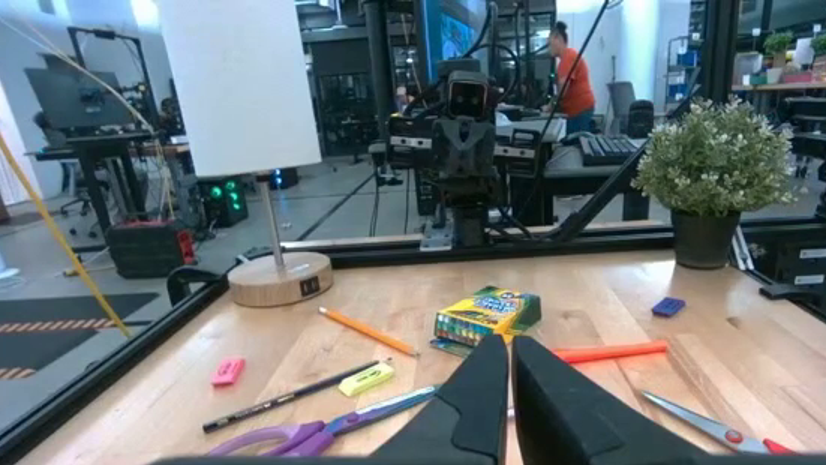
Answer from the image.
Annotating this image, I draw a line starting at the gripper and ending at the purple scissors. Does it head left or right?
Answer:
Left
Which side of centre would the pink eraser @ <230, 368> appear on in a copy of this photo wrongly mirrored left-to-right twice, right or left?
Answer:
Left
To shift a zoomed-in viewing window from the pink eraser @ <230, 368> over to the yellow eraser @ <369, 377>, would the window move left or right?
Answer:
Right
